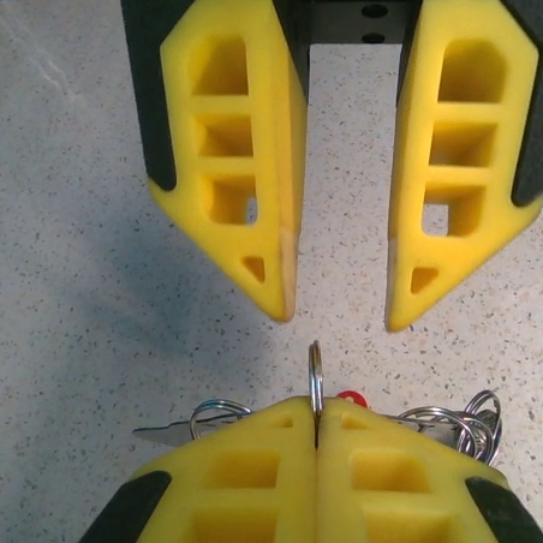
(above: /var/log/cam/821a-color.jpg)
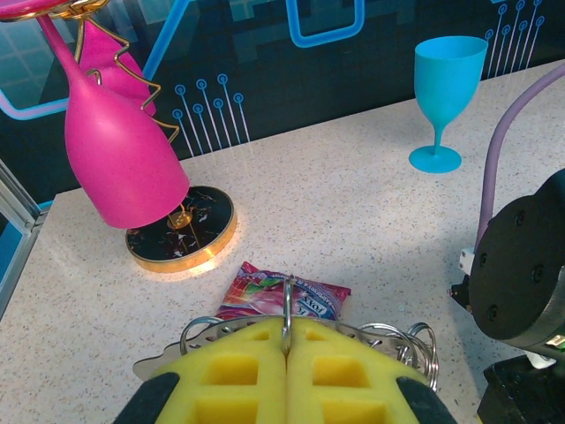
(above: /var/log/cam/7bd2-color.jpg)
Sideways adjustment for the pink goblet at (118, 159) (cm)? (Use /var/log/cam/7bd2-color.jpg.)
left: 13.0 cm
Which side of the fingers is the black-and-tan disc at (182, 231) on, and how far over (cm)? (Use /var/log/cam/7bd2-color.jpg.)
left: 14.3 cm
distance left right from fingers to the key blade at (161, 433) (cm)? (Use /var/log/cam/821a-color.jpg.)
left: 10.1 cm
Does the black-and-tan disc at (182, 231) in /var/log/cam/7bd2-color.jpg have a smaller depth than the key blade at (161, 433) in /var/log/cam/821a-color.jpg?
no
